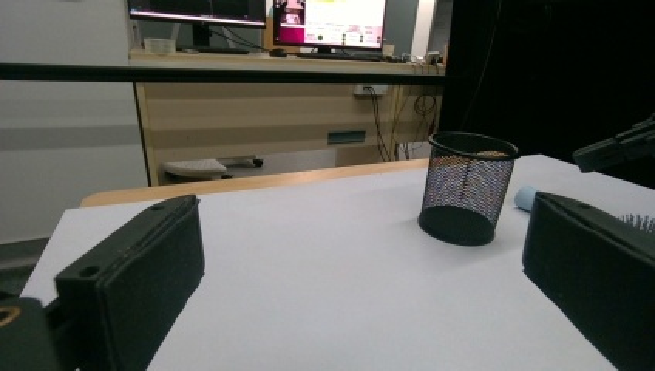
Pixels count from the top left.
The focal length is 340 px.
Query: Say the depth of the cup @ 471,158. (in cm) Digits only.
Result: 30.8
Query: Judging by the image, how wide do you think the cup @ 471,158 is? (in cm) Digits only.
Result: 7.5
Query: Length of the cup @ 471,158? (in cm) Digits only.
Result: 12.6
